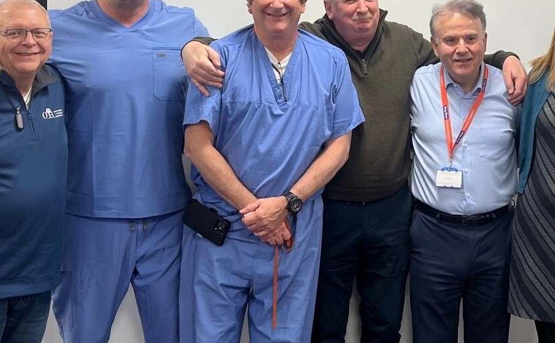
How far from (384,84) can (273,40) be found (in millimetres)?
460

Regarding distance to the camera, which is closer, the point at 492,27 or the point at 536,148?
the point at 536,148

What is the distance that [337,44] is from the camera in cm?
289

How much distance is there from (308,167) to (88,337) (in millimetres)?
950

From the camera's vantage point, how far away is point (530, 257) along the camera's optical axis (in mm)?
2630

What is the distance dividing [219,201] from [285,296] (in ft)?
1.25

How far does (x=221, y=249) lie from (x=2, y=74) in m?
0.85

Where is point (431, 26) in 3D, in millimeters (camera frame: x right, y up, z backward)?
(564, 536, -2887)

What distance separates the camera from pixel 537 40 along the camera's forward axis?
3.22 metres

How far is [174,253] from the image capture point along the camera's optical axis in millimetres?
2887

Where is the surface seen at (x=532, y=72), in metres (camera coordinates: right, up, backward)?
(0.90, 0.35, -2.71)

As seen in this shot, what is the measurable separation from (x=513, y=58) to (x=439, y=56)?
292mm

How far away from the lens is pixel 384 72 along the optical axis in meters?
2.86

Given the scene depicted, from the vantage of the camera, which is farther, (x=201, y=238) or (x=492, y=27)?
(x=492, y=27)

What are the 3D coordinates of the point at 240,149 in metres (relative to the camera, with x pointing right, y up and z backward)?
(-0.11, 0.07, -2.62)

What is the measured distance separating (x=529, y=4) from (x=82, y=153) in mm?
1834

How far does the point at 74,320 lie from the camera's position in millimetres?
2895

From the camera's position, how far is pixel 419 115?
280 cm

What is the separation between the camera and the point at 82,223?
2.85 meters

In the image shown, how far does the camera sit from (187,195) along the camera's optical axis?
292cm
